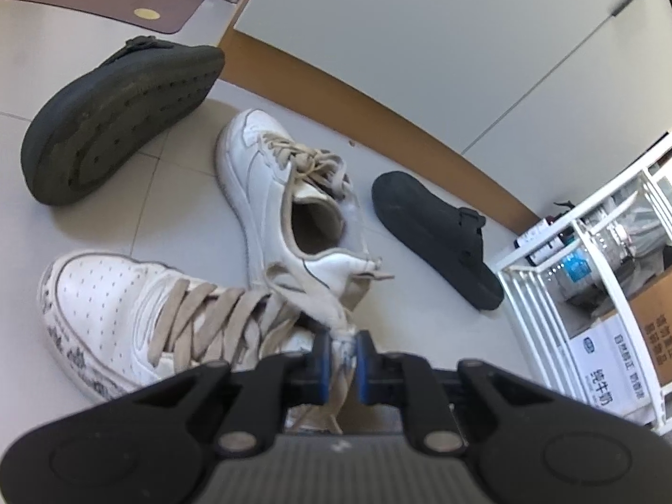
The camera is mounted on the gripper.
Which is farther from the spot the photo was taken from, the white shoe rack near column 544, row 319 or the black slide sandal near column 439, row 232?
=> The white shoe rack
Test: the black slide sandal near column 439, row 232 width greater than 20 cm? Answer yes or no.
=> No
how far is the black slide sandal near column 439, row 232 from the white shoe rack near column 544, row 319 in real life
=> 0.37 m
